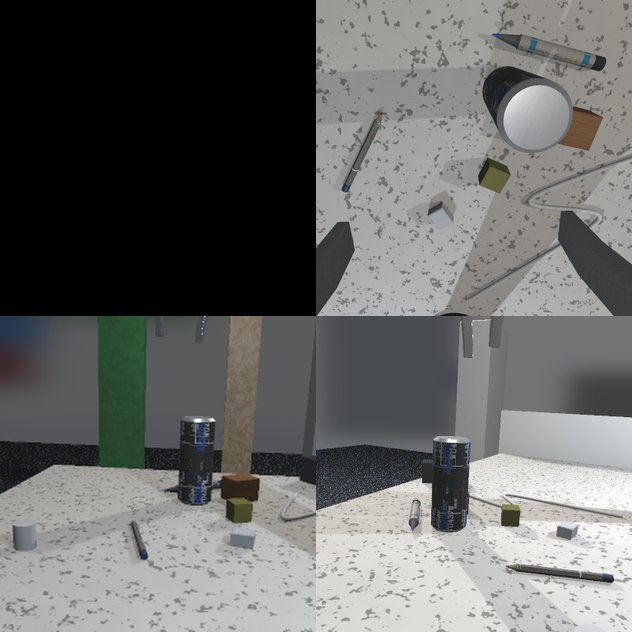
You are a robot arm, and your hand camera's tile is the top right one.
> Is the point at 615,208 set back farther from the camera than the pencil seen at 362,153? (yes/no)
Yes
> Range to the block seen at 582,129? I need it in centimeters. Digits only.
30.2
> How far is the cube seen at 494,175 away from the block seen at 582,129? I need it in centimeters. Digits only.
10.7
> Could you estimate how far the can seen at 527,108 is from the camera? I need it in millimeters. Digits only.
193
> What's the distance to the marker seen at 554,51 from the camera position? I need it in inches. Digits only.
11.6
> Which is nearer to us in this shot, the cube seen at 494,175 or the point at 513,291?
cube seen at 494,175
